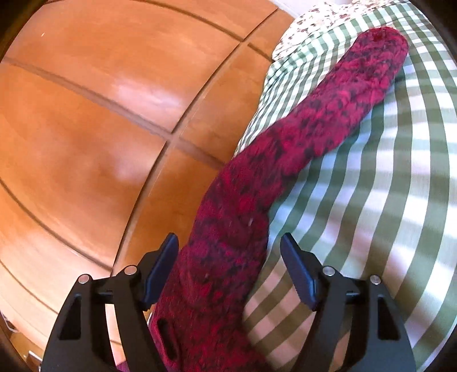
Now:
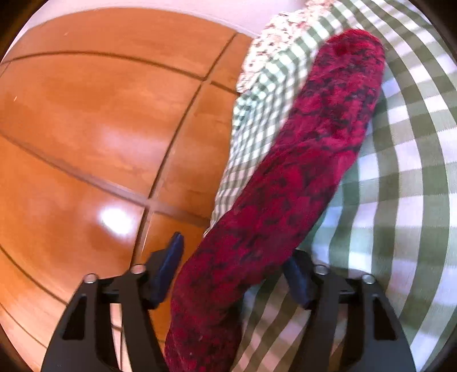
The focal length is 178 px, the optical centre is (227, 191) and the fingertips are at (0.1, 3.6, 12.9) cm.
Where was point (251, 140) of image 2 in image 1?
[285, 93]
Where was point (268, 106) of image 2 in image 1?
[305, 70]
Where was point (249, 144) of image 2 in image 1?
[283, 96]
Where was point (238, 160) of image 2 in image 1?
[270, 108]
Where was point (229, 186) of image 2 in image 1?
[258, 129]
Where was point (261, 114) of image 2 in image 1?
[297, 75]
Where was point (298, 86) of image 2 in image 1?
[336, 59]
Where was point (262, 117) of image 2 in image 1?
[299, 77]
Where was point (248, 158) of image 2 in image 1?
[281, 107]
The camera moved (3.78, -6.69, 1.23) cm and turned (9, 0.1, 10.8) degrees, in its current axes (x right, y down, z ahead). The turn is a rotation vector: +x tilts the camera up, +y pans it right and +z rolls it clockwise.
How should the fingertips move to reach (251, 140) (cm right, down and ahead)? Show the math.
Same point in image 1: (285, 93)
Lens distortion: too large to triangulate
Depth by eye ≈ 31.8 cm
Right of the camera ≈ 4.4 cm
Down from the camera ≈ -9.6 cm
From the fingertips = (right, down, depth) - fingertips = (4.4, -9.6, 31.8) - (0.1, 3.6, 12.9) = (4.3, -13.2, 18.9) cm
Is that point where the fingertips would close? no
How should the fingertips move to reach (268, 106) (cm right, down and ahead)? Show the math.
Same point in image 1: (305, 70)
Lens distortion: too large to triangulate
Depth by eye ≈ 29.3 cm
Right of the camera ≈ 7.6 cm
Down from the camera ≈ -15.8 cm
From the fingertips = (right, down, depth) - fingertips = (7.6, -15.8, 29.3) - (0.1, 3.6, 12.9) = (7.5, -19.4, 16.4) cm
Is that point where the fingertips would close? no
